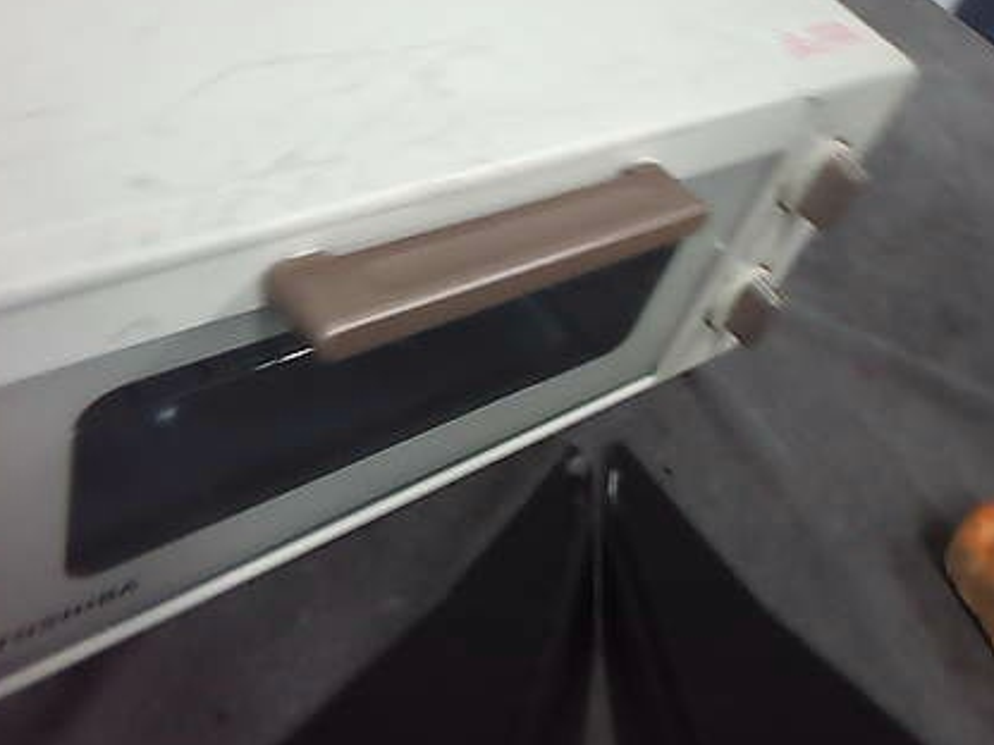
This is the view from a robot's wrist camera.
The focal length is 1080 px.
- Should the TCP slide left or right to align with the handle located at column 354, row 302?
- Left
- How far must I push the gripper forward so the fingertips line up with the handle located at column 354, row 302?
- 0.130 m
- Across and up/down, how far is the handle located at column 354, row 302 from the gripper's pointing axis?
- 0.059 m to the left / 0.038 m down
